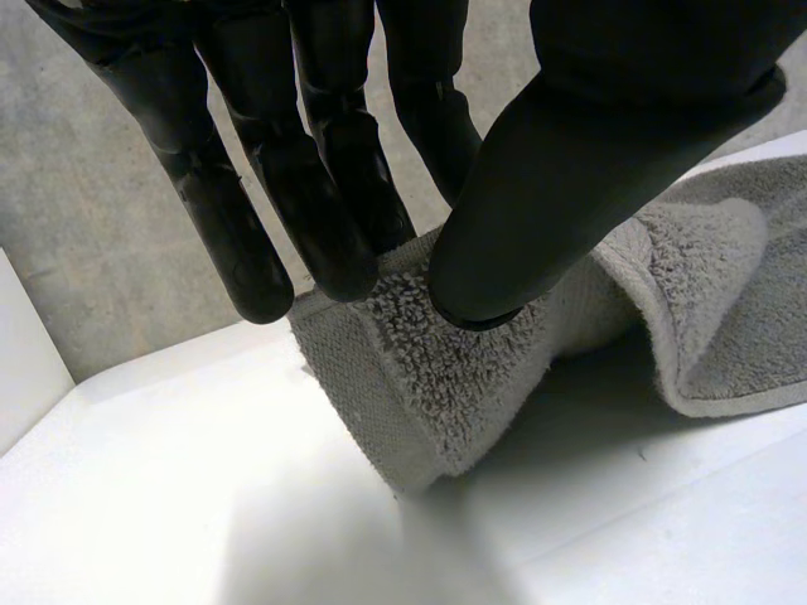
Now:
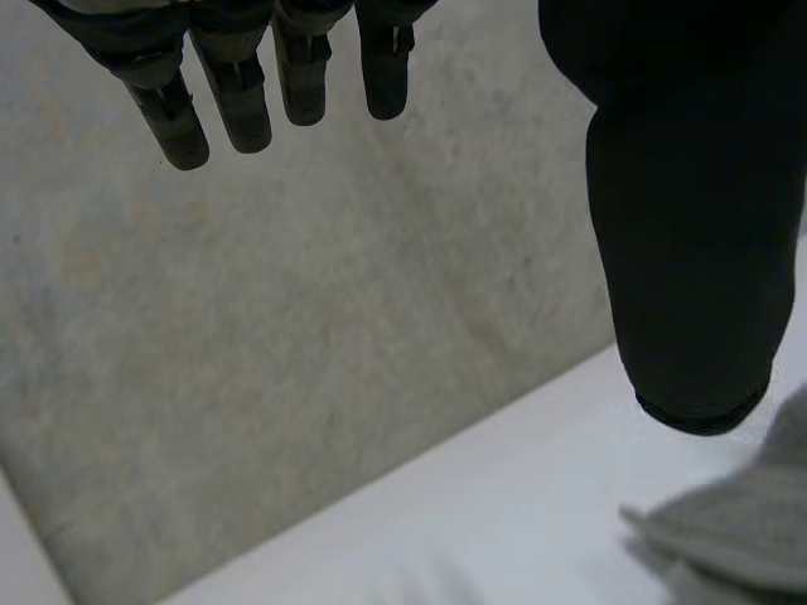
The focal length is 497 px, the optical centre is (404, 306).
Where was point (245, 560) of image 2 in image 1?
[221, 332]
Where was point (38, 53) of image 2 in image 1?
out of view
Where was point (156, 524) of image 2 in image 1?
[137, 288]
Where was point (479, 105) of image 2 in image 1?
out of view
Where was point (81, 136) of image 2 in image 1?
out of view
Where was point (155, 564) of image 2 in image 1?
[134, 323]
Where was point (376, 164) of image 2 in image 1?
out of view
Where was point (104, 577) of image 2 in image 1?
[83, 327]
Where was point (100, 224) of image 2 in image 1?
out of view
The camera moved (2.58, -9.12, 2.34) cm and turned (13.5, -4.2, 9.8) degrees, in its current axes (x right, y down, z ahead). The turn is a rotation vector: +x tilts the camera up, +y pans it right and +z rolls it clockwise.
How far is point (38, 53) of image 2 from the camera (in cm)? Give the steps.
In image 1: out of view, so can't triangulate
Estimated depth ≈ 60.0 cm
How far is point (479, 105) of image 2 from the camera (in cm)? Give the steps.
In image 1: out of view, so can't triangulate
Estimated depth ≈ 70.9 cm
